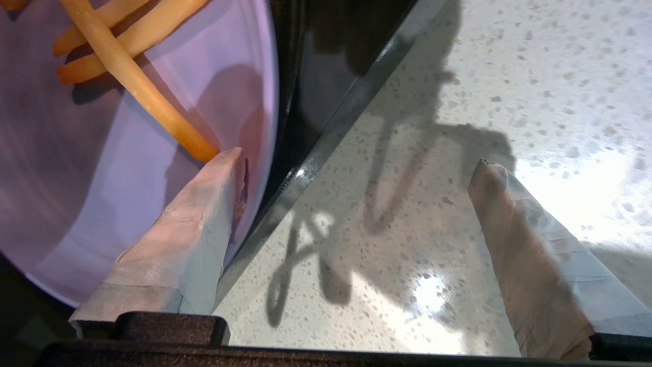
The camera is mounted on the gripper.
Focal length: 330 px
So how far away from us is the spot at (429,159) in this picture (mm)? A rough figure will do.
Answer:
160 millimeters.
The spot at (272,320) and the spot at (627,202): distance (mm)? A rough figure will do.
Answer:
201 millimeters.
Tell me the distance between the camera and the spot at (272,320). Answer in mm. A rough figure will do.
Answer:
221 millimeters.
